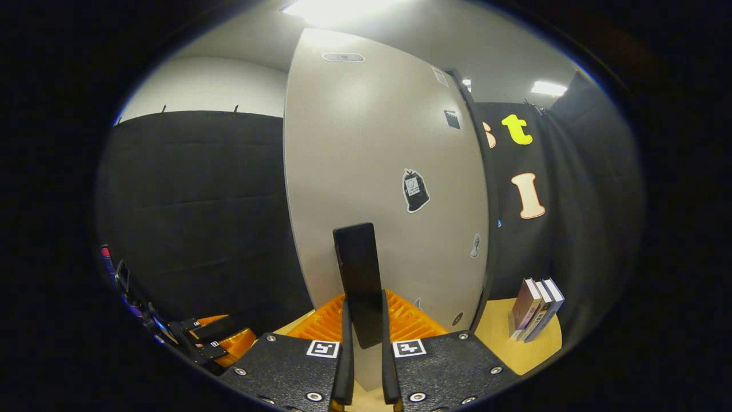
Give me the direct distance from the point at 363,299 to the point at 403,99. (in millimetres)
249
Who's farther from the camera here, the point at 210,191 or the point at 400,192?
point at 210,191
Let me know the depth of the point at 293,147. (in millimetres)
117
